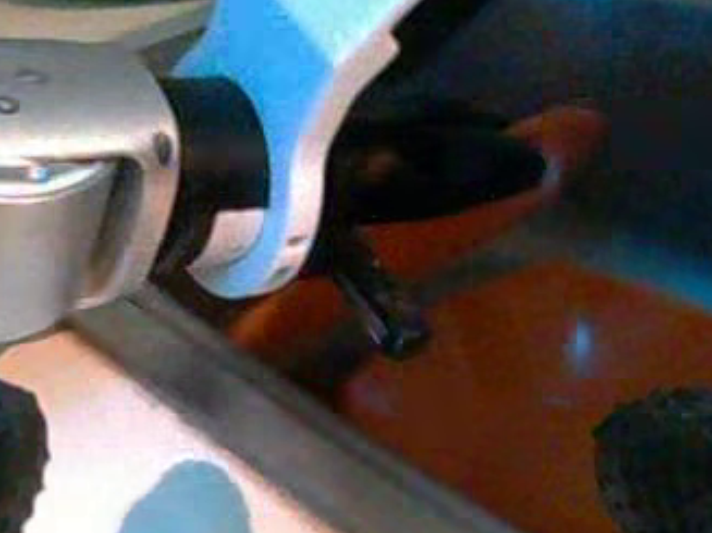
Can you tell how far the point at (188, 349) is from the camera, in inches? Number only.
9.2
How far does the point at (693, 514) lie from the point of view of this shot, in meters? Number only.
0.086
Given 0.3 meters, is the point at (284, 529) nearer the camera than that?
yes
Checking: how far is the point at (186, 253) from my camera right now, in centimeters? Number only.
20.0
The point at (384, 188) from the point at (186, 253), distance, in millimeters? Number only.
58
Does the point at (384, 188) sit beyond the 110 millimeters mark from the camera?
yes
